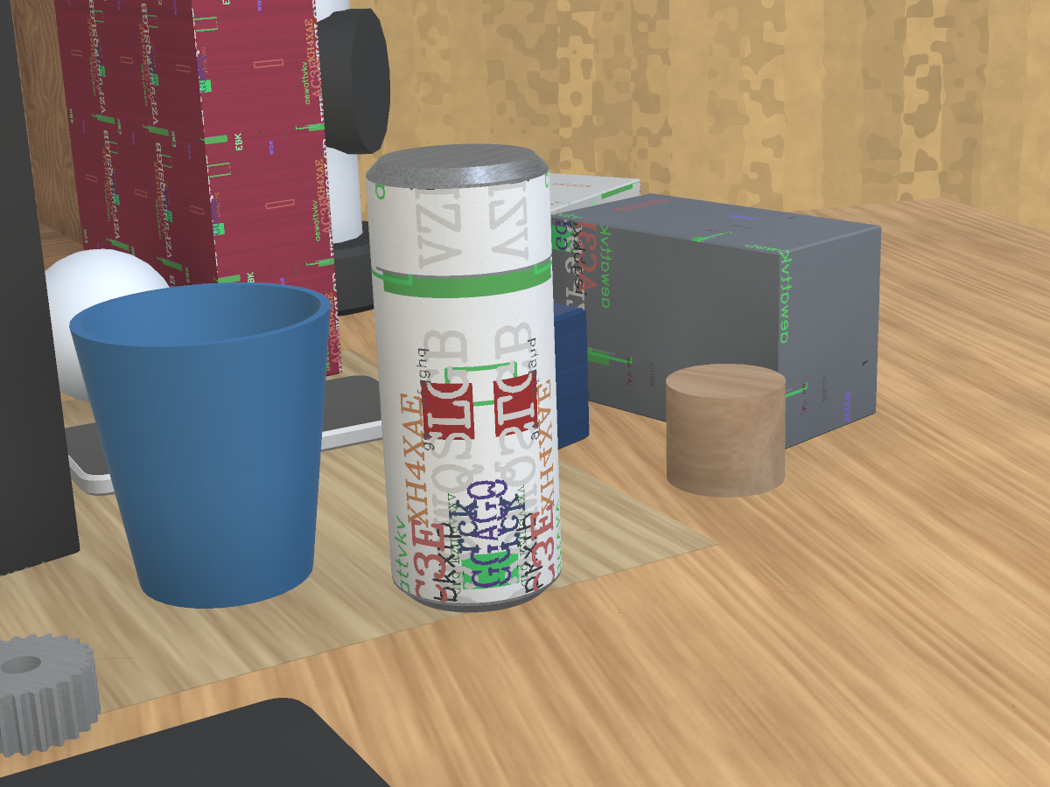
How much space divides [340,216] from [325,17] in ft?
0.333

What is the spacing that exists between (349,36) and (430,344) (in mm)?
388

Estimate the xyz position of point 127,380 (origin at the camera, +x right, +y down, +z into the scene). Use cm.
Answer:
(-11.5, -0.4, 46.2)

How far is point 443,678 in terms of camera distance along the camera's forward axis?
0.442 m

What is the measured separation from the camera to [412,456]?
46.8 cm

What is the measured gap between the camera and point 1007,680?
429mm

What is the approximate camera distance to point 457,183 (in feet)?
1.441

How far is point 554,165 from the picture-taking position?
357.9cm

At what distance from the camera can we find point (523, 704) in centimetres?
42.6

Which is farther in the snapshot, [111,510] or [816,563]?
[111,510]

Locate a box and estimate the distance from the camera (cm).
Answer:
(724, 302), 61.0 cm

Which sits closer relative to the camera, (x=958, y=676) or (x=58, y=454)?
(x=958, y=676)

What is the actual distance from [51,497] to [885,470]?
294mm

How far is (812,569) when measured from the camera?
19.81 inches

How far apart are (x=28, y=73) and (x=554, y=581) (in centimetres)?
142.5

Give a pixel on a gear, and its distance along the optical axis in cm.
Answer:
(45,692), 40.9 cm

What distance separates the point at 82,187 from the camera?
0.792m

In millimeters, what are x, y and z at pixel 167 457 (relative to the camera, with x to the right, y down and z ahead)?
(-105, 19, 470)

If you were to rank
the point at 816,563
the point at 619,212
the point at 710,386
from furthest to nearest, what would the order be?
the point at 619,212 > the point at 710,386 > the point at 816,563
